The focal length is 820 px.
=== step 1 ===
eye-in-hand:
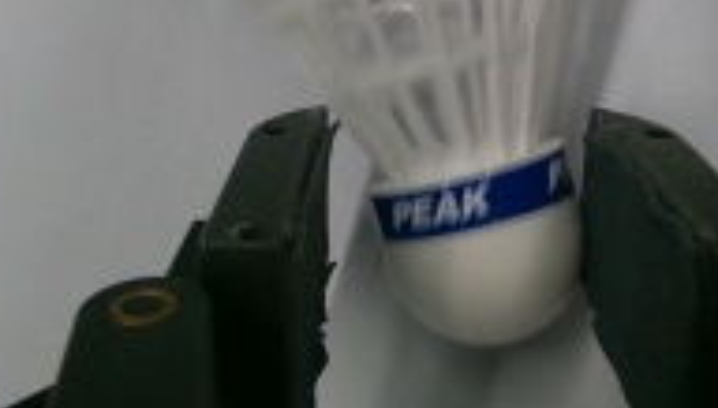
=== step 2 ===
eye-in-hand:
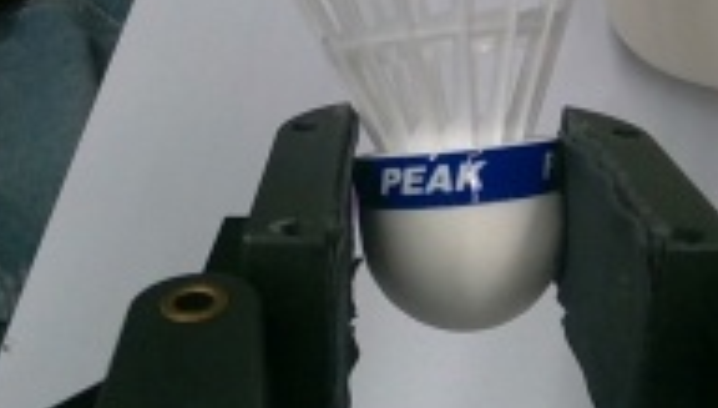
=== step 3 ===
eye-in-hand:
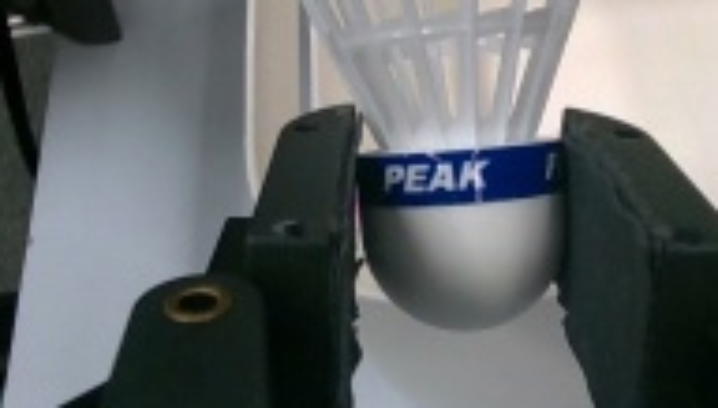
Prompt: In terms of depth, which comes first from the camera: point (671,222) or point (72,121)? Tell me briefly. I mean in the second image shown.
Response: Out of point (671,222) and point (72,121), closest to the camera is point (671,222).

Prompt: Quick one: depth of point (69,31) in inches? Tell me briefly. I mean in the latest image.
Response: Point (69,31) has a depth from the camera of 8.8 inches.

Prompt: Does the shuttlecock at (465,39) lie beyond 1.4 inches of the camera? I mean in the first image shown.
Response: yes

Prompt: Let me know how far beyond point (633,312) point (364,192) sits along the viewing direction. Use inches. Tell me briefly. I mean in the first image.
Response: From the viewpoint, point (364,192) is farther than point (633,312) by approximately 1.0 inches.

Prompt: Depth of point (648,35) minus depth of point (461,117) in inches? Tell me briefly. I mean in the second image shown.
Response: Relative to point (461,117), point (648,35) is further back by 5.1 inches.

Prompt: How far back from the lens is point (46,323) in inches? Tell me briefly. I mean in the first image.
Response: The camera is separated from point (46,323) by 5.0 inches.

